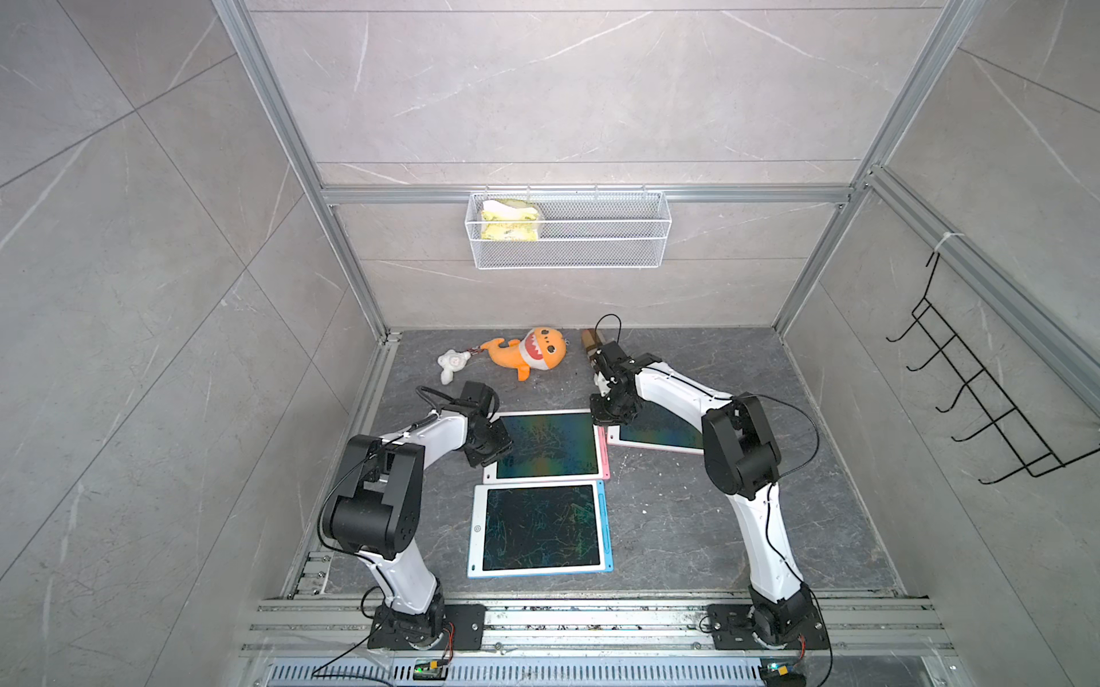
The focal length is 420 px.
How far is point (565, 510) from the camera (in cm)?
88.5
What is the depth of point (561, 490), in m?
0.916
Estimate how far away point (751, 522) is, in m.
0.617
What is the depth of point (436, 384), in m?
1.105
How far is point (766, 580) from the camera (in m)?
0.643
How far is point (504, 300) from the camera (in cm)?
117.7
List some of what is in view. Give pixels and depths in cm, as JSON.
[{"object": "orange shark plush toy", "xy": [540, 348], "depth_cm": 107.1}, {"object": "white small plush toy", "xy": [451, 362], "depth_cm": 110.0}, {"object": "blue framed writing tablet", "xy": [522, 529], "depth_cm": 86.0}]
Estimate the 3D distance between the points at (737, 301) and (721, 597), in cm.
76.9
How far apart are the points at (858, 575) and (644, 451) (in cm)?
46.6
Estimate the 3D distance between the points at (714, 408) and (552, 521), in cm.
44.4
